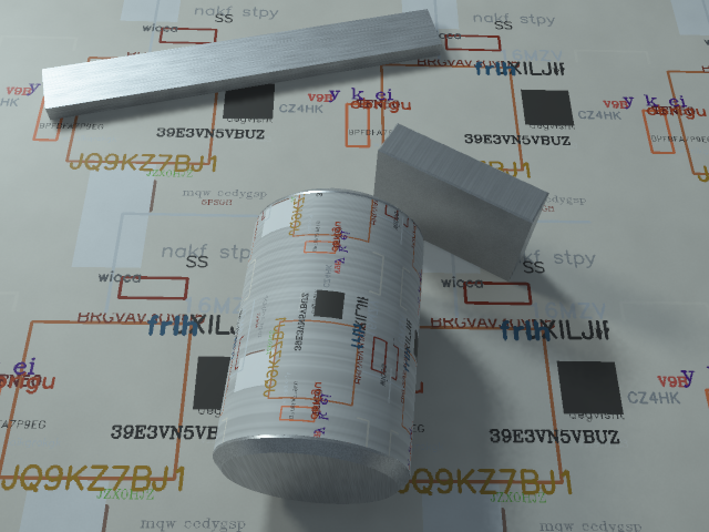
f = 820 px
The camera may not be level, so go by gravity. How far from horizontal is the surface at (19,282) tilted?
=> Roughly 0°
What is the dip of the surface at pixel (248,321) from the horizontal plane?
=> Roughly 54°
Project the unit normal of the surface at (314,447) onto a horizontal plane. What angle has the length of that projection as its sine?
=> Roughly 45°
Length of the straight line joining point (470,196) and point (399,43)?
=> Roughly 0.14 m
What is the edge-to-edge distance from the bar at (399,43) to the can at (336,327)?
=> Roughly 0.12 m
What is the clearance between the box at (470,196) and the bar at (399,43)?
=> Roughly 0.08 m
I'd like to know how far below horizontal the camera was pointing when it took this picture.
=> Roughly 60°
